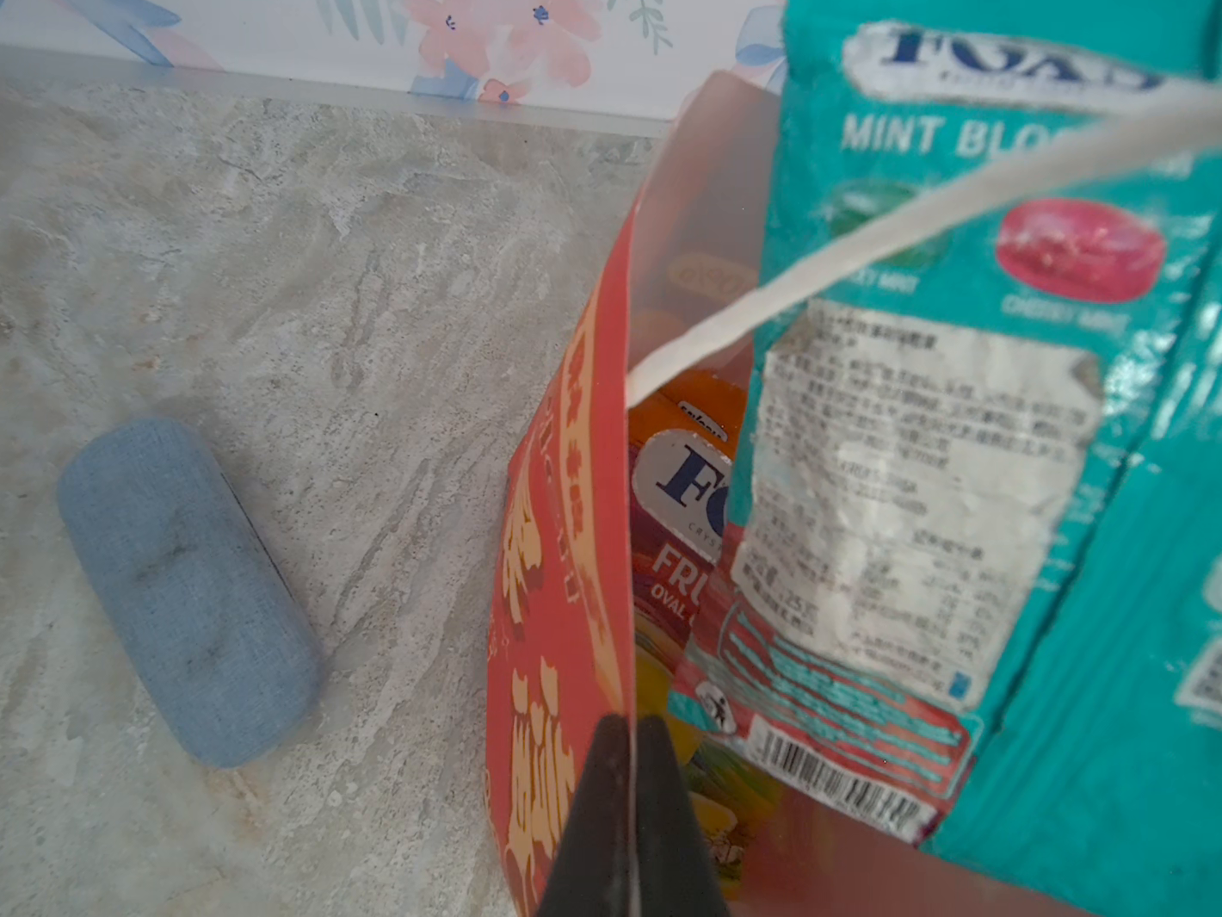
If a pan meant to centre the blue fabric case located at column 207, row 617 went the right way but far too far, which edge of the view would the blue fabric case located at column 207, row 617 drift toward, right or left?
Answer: right
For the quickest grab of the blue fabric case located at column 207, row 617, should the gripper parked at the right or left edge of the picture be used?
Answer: left
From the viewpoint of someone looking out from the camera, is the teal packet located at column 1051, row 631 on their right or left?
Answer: right
